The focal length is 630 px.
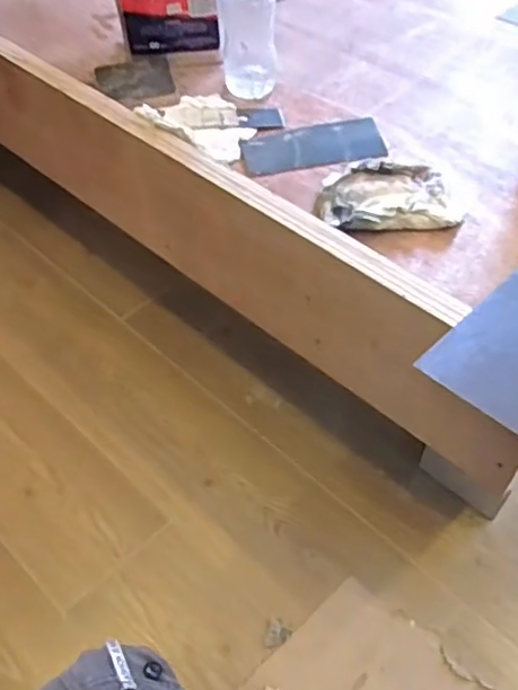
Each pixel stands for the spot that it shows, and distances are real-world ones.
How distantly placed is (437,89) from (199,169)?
411 millimetres

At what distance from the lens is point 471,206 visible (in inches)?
32.14

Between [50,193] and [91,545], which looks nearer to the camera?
[91,545]

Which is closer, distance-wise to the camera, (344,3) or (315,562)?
(315,562)

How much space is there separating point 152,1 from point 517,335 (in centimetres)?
75.3

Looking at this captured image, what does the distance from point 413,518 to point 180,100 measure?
27.95 inches

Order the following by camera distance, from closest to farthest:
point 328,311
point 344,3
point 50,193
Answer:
point 328,311
point 344,3
point 50,193

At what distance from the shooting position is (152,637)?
827 millimetres

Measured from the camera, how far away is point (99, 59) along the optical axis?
3.736 ft

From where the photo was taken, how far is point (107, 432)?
106.8cm

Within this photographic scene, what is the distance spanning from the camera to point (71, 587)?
2.877 feet

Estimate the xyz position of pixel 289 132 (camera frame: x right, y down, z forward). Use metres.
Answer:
(0.044, -0.291, 0.942)

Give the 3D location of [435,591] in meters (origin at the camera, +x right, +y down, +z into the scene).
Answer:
(0.249, 0.349, 0.844)

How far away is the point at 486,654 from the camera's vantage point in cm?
77.8

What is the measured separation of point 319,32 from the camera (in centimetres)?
113.5

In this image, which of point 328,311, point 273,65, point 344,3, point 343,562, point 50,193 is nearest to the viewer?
point 328,311

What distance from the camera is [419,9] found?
1.177 meters

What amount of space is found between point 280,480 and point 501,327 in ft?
1.530

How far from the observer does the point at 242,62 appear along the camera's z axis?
1025 mm

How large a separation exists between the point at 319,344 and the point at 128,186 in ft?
1.240

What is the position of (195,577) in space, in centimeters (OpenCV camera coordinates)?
(-9.3, 34.4, 88.9)

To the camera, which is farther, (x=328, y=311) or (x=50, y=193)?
(x=50, y=193)

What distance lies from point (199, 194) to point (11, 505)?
0.550 meters
